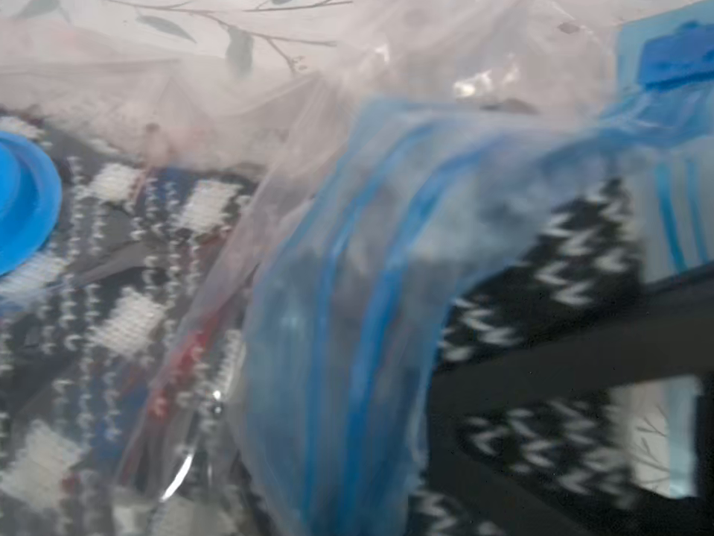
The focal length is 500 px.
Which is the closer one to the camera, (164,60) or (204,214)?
(204,214)

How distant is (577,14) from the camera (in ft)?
0.901

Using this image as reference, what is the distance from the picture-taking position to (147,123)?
0.242 metres

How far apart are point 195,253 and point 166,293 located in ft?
0.065

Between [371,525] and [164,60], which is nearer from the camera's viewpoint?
[371,525]

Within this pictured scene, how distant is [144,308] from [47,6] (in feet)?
0.733

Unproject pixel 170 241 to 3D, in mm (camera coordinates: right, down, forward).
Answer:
(-69, -9, 181)

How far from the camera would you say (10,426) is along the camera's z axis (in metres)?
0.145

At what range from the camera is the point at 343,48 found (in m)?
0.265

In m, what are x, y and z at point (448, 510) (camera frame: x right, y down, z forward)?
(0.017, 0.043, 0.095)

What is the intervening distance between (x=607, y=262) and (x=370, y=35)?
0.219 metres

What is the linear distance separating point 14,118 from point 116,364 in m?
0.167

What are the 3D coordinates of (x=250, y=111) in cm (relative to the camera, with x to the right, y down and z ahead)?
(-5.3, -7.2, 24.6)

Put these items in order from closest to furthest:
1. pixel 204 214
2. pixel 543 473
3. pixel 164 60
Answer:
pixel 543 473 < pixel 204 214 < pixel 164 60

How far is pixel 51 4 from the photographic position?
11.14 inches

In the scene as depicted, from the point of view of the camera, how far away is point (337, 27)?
0.273 m

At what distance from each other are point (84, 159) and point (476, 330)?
0.684ft

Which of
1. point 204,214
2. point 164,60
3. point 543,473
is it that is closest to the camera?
point 543,473

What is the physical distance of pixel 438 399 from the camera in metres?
0.095

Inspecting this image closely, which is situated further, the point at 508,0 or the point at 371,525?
the point at 508,0

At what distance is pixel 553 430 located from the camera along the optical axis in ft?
0.283

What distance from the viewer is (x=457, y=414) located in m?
0.093

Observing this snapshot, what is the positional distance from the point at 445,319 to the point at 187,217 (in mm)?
133
